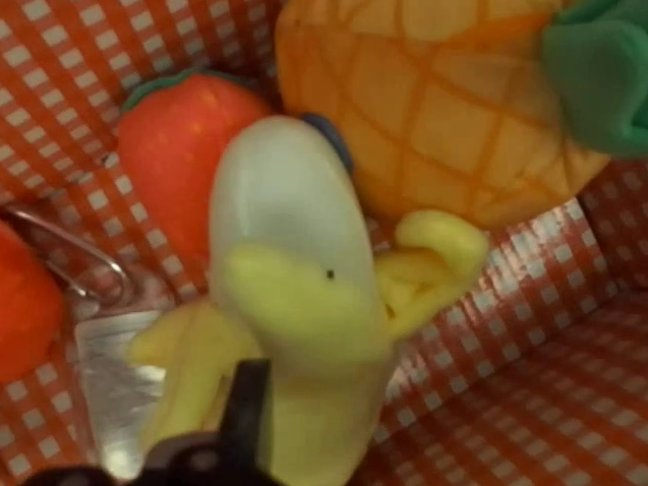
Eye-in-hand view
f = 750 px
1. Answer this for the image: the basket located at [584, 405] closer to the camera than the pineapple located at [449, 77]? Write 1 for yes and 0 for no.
0
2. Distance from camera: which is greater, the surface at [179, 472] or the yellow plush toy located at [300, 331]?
the yellow plush toy located at [300, 331]
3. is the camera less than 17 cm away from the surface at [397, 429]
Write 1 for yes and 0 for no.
0
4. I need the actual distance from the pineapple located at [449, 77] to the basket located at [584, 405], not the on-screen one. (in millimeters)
about 98 mm
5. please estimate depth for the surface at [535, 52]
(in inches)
about 6.3 in
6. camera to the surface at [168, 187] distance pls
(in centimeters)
about 21.0 cm
